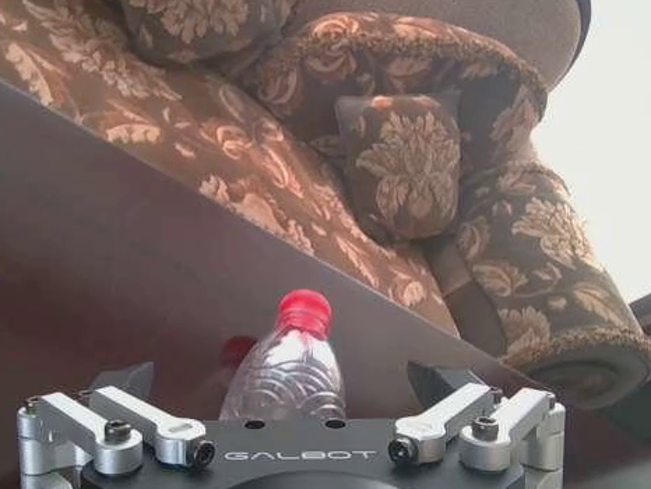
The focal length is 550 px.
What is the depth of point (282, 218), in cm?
113.0
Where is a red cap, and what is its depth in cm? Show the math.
Position in the image: (303, 312)
Opposite edges: (279, 306), (331, 318)
Size in pixels = √((331 − 279)² + (318 − 306)²) = 53 px
Actual size ≈ 3.2 cm
Depth = focal length × actual size / size in pixels = 550 × 3.2 / 53 = 33.2 cm
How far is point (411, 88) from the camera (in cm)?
138.8
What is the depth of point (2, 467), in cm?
21.9
